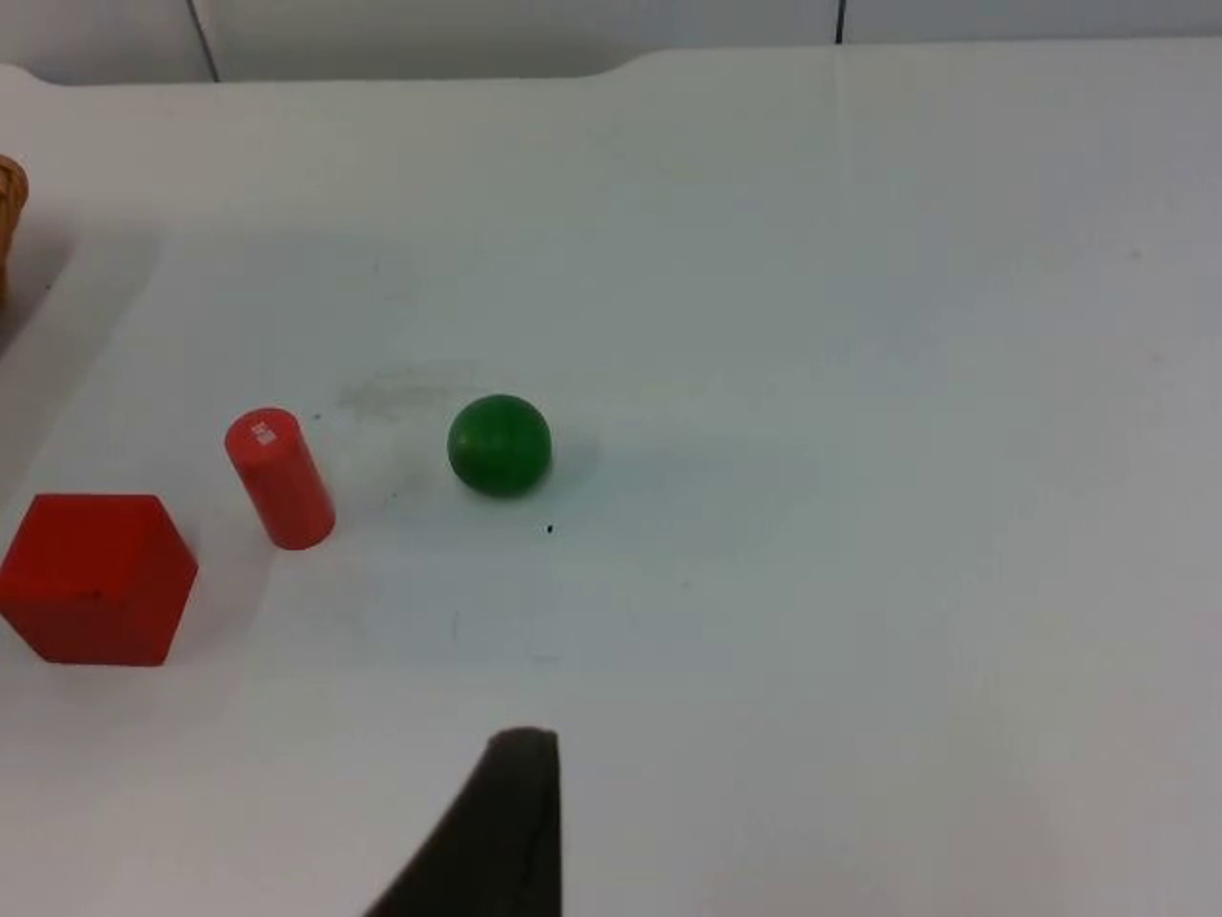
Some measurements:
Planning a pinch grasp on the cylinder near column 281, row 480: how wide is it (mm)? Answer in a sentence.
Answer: The cylinder near column 281, row 480 is roughly 28 mm across.
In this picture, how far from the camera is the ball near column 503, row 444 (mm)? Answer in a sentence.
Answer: From the lens, the ball near column 503, row 444 is about 482 mm away.
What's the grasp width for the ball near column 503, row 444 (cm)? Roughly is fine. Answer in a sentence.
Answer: The ball near column 503, row 444 measures 4 cm across.
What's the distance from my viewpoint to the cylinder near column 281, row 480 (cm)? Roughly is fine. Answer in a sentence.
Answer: The camera is separated from the cylinder near column 281, row 480 by 46 cm.
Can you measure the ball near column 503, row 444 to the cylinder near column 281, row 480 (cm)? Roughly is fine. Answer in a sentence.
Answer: The Euclidean distance from the ball near column 503, row 444 to the cylinder near column 281, row 480 measures 9 cm.
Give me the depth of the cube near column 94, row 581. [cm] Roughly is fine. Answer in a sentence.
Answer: Seen from the camera, the cube near column 94, row 581 lies at a depth of 43 cm.
